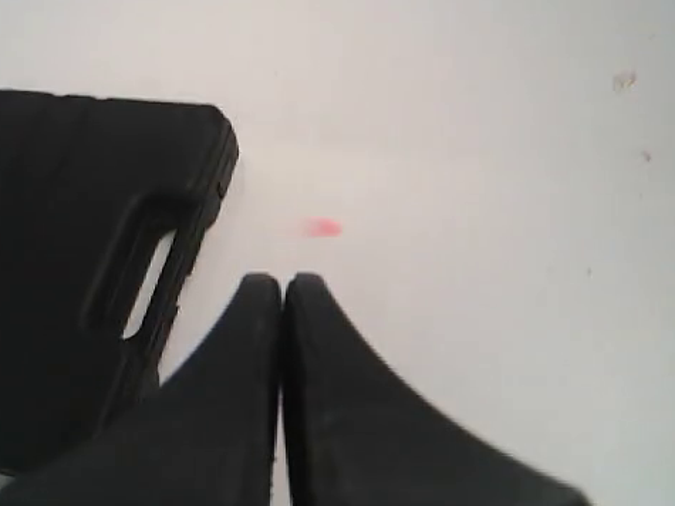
What's the sideways correction so the jaws line up with the case located at (34, 265)?
(a) right 16.1 centimetres
(b) left 16.1 centimetres

b

how far do the fingers have to go forward to get to the case located at (34, 265)
(a) 57.4 centimetres
(b) 173.8 centimetres
(c) 33.0 centimetres
(d) 99.9 centimetres

c

